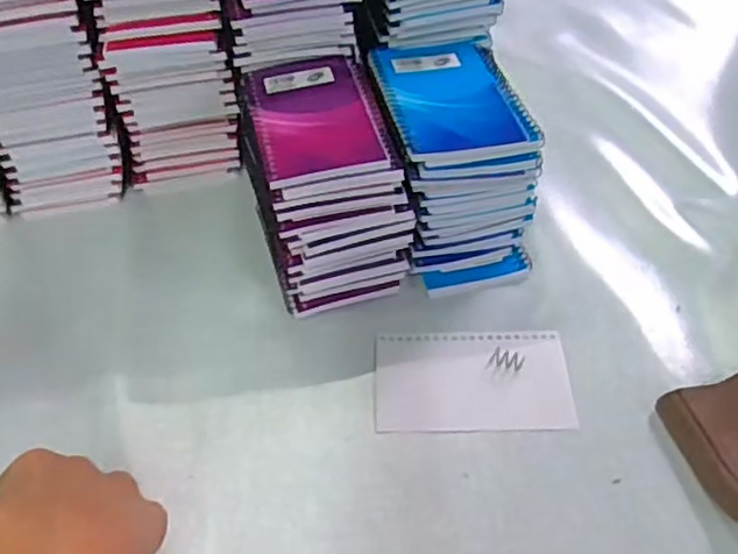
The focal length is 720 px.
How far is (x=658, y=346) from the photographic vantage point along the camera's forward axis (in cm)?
49.9

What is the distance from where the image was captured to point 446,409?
1.546 feet

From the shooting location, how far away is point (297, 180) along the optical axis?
46.4 cm

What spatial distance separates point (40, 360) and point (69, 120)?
0.190 metres

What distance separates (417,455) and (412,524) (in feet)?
0.148

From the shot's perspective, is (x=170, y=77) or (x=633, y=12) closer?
(x=170, y=77)

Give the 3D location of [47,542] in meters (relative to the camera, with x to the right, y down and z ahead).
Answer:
(-0.114, 0.094, 0.254)

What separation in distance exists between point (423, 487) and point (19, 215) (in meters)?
0.413

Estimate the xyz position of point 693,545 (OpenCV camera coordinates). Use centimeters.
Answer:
(18.3, 15.2, 40.6)

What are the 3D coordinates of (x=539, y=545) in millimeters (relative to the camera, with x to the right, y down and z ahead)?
(98, 154, 410)

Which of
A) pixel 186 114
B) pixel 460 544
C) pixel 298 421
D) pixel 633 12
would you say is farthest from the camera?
pixel 633 12

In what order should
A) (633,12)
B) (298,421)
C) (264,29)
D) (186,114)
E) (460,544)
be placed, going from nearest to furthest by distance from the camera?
(460,544)
(298,421)
(264,29)
(186,114)
(633,12)

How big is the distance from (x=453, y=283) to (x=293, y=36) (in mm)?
220

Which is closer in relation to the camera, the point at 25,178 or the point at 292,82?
the point at 292,82

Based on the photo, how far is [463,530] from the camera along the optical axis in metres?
0.415

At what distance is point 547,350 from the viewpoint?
0.498 meters

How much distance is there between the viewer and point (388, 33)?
55.8 cm

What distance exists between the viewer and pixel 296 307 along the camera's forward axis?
0.525m

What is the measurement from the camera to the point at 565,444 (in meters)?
0.455

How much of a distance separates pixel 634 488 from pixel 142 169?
0.457m

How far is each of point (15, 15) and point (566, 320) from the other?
442mm

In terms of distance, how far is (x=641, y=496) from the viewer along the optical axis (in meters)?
0.430
